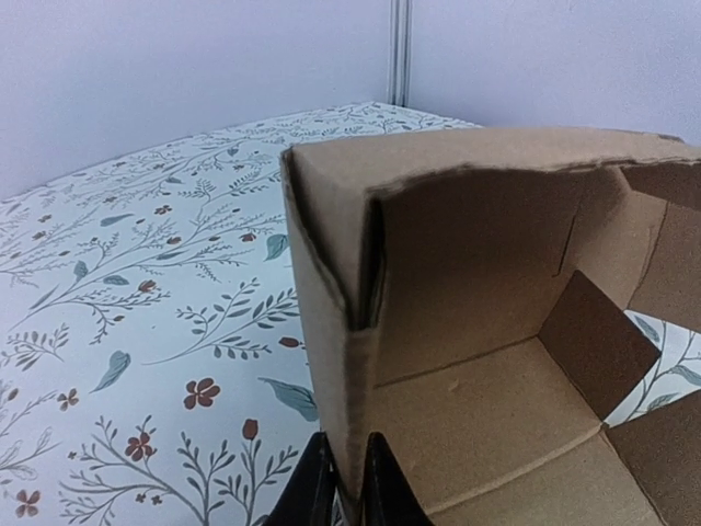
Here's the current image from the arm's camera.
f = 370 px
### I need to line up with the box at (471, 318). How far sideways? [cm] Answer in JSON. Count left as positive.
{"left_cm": -4.8}

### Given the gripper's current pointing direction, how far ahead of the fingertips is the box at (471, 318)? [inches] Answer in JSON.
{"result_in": 2.1}

